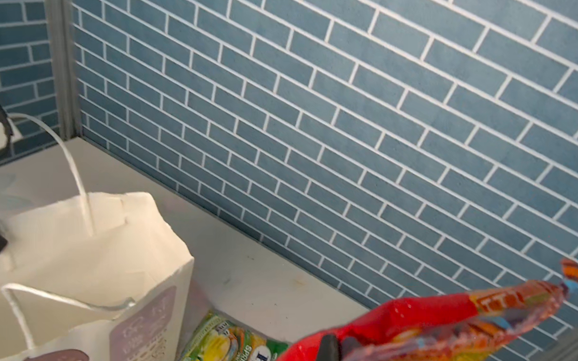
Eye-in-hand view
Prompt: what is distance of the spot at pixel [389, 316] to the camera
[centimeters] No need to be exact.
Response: about 9 cm

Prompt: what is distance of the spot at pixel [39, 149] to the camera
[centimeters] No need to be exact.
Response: about 88 cm

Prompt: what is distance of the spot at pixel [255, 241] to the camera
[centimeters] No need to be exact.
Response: about 83 cm

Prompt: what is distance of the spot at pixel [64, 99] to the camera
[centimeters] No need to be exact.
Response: about 87 cm

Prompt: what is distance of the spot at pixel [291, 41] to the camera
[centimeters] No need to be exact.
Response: about 56 cm

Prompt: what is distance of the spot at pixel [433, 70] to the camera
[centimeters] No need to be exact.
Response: about 47 cm

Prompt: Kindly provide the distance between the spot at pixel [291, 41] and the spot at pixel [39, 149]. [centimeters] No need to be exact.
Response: about 71 cm

